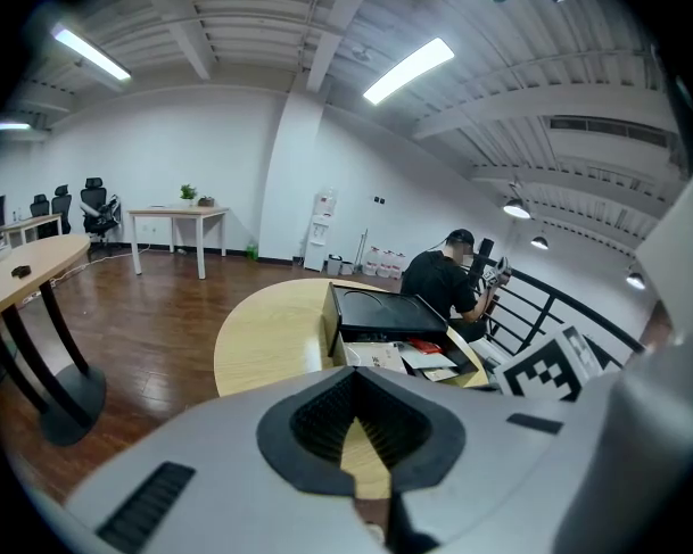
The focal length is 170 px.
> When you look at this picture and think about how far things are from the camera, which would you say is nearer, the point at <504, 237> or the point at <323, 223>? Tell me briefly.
It looks like the point at <323, 223> is nearer.
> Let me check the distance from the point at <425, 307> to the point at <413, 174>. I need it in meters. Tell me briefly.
roughly 3.27 m
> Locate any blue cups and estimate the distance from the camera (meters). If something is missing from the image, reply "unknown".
unknown
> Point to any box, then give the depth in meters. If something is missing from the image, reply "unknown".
<385, 313>, 0.33 m
